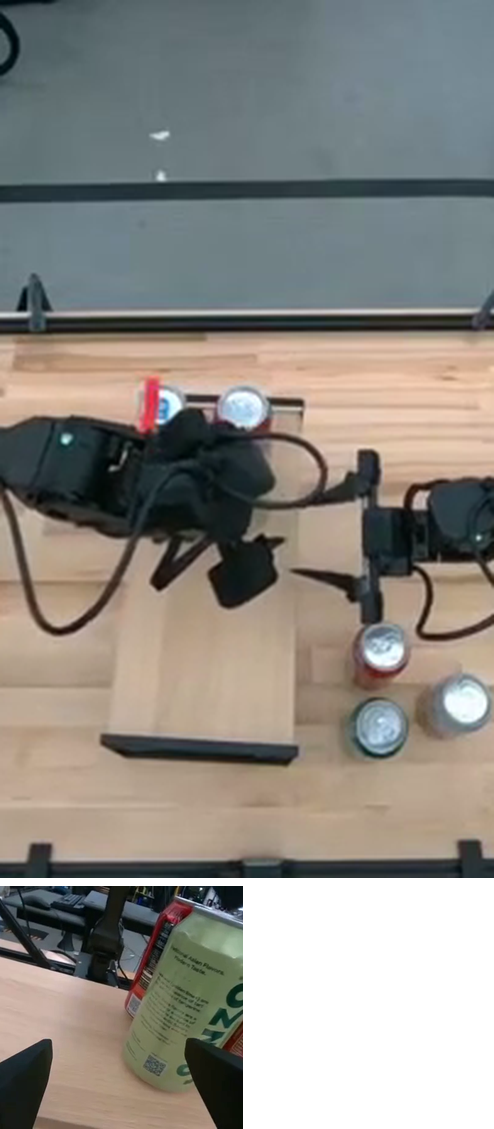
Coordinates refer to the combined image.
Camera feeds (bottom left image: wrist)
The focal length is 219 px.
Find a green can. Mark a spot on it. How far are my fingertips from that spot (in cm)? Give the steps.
Where the fingertips would meet: at (122, 1045), depth: about 10.9 cm
Green can: at (204, 1001), depth: about 13.1 cm
Ahead = object depth - fingertip depth = 13.1 - 10.9 = 2.2 cm
Right of the fingertips: about 5.2 cm
Down from the fingertips: about -2.3 cm
Straight-line distance = sqrt(ahead^2 + right^2 + down^2) = sqrt(2.2^2 + 5.2^2 + (-2.3)^2) = 6.1 cm
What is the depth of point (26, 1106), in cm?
7.8
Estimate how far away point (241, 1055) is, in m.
0.161
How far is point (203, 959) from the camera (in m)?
0.123
